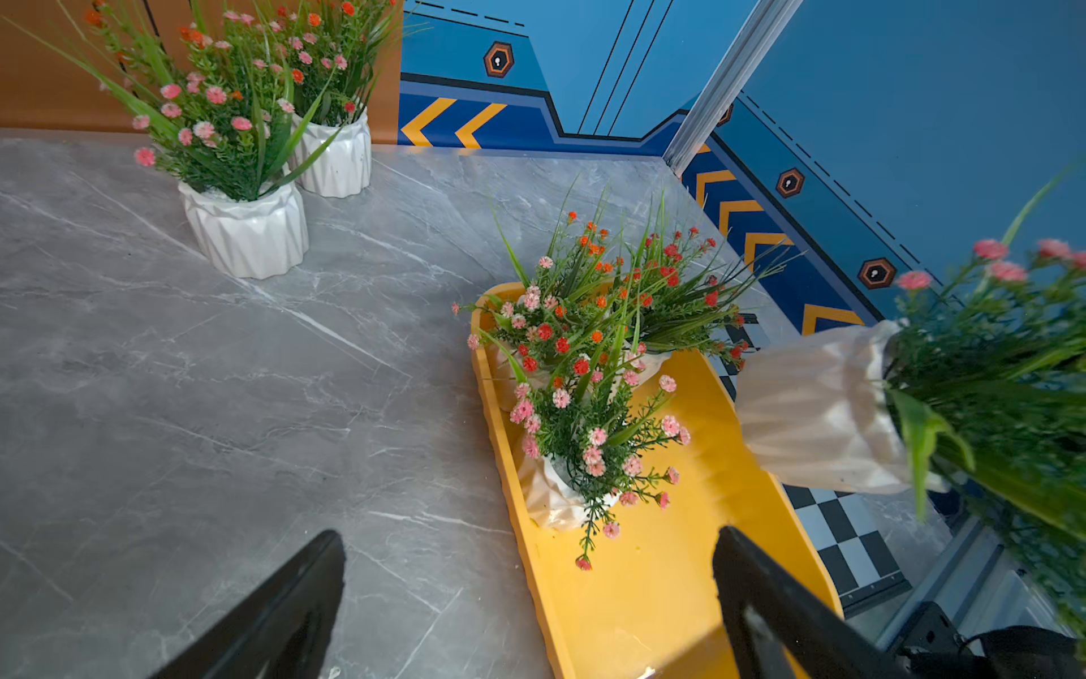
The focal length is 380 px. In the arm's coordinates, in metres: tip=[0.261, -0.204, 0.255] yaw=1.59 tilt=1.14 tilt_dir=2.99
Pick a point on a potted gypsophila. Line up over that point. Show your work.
Potted gypsophila: pixel (212, 111)
Going straight down, the gripper lands at: (418, 607)
Offset right in the picture ~ -0.197 m
Offset up in the picture ~ 0.250 m
Picture right, in the arm's axes = (cos(yaw), sin(yaw)) = (cos(1.59), sin(1.59)) = (-0.019, 1.000)
Picture up, in the arm's axes = (-sin(yaw), cos(yaw)) = (-1.000, -0.019)
Move = offset right * picture right + offset up * picture up = -0.197 * (-0.019, 1.000) + 0.250 * (-1.000, -0.019) = (-0.246, -0.202) m
New position = tip + move = (0.261, -0.204) + (-0.246, -0.202) = (0.015, -0.406) m
Distance to move = sqrt((-0.246)**2 + (-0.202)**2) = 0.318 m
Lined up already (within 0.02 m)? 0.318 >= 0.02, so no
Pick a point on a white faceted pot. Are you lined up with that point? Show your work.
White faceted pot: pixel (250, 236)
Going straight down, the gripper lands at: (418, 607)
Offset right in the picture ~ -0.190 m
Offset up in the picture ~ 0.243 m
Picture right, in the arm's axes = (cos(yaw), sin(yaw)) = (cos(1.59), sin(1.59)) = (-0.019, 1.000)
Picture up, in the arm's axes = (-sin(yaw), cos(yaw)) = (-1.000, -0.019)
Move = offset right * picture right + offset up * picture up = -0.190 * (-0.019, 1.000) + 0.243 * (-1.000, -0.019) = (-0.239, -0.195) m
New position = tip + move = (0.261, -0.204) + (-0.239, -0.195) = (0.022, -0.399) m
Distance to move = sqrt((-0.239)**2 + (-0.195)**2) = 0.308 m
Lined up (within 0.02 m)? 0.308 >= 0.02, so no
